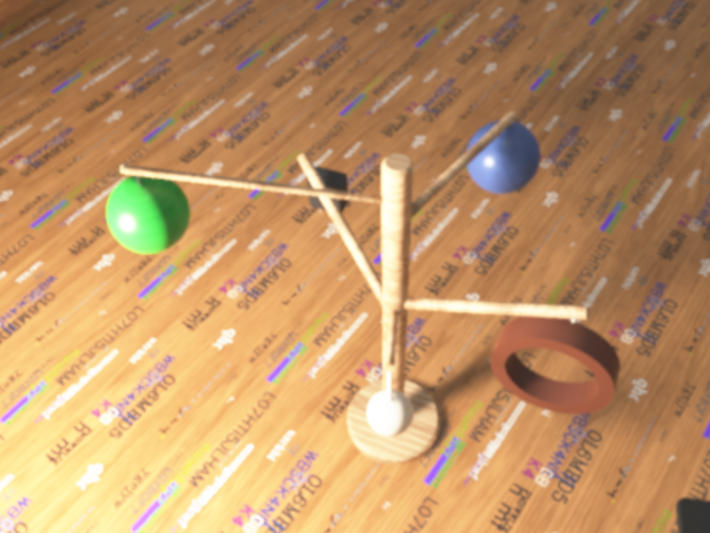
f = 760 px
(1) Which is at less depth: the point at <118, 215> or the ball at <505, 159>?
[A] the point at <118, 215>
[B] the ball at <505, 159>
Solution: A
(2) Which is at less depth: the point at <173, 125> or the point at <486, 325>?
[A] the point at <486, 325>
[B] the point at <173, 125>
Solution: A
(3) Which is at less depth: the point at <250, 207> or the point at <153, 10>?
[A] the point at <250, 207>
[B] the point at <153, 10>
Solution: A
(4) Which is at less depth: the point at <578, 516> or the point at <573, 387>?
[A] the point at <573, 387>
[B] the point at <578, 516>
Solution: A
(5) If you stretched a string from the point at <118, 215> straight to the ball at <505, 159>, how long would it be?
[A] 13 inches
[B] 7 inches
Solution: A
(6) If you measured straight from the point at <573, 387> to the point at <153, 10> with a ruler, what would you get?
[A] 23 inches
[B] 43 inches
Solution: B
